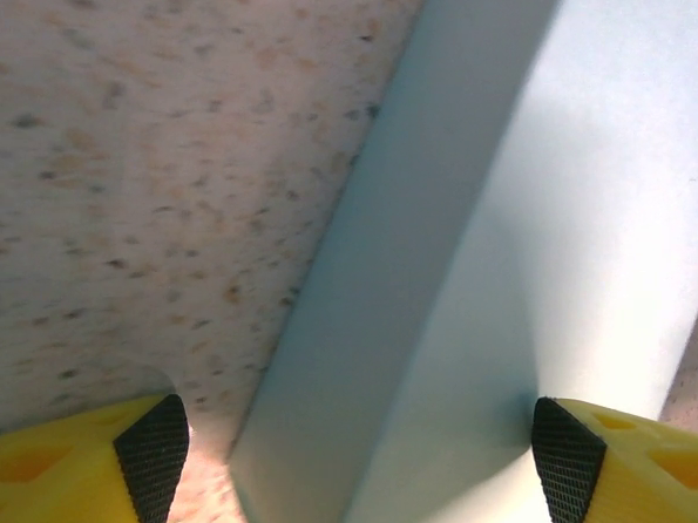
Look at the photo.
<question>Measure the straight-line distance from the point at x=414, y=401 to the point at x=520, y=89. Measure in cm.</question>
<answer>around 5.2 centimeters</answer>
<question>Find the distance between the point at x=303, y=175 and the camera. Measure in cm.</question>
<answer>around 9.9 centimeters</answer>
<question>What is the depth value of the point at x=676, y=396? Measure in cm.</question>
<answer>around 25.5 centimeters</answer>
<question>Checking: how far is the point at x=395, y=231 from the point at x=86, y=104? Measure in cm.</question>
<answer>around 5.6 centimeters</answer>
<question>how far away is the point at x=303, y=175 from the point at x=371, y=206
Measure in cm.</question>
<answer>around 1.8 centimeters</answer>
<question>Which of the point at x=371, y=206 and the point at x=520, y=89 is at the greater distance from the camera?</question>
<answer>the point at x=371, y=206</answer>
